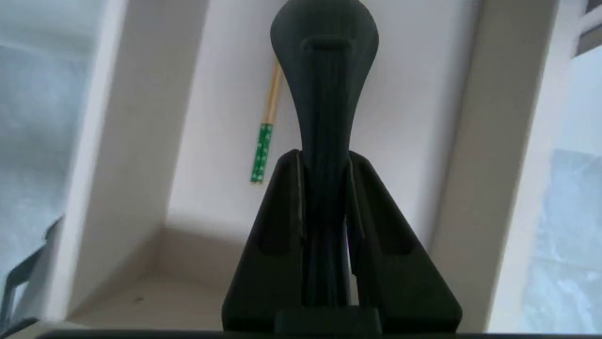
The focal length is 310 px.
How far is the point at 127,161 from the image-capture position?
267 millimetres

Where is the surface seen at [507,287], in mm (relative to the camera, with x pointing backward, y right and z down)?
(-204, 140, 80)

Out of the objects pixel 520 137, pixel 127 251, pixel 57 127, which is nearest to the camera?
pixel 520 137

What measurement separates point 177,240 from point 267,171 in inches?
5.53

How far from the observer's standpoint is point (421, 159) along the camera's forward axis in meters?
0.327

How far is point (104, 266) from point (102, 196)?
0.231 feet

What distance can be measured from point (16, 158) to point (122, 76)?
82.8cm

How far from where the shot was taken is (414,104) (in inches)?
12.90

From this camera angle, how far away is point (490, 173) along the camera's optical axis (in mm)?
233

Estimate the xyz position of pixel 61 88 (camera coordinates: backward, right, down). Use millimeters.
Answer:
(-736, -574, -193)

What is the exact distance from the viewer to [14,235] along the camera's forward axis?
0.817 m

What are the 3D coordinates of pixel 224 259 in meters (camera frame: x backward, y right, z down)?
(-0.363, -0.089, 0.107)

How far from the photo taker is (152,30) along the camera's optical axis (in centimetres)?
25.8

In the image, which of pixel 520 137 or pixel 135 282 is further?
pixel 135 282

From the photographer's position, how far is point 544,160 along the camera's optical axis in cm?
19.8

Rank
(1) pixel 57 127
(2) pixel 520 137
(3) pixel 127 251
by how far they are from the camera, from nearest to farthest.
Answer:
(2) pixel 520 137 → (3) pixel 127 251 → (1) pixel 57 127

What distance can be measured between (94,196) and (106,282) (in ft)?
0.315

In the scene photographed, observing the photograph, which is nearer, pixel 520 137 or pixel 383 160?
pixel 520 137

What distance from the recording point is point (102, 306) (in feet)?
0.913

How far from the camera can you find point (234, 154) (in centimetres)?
34.8

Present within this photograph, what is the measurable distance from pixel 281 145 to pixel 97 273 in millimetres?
207

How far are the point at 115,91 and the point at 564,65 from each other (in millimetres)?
308

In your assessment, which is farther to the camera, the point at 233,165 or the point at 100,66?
the point at 233,165
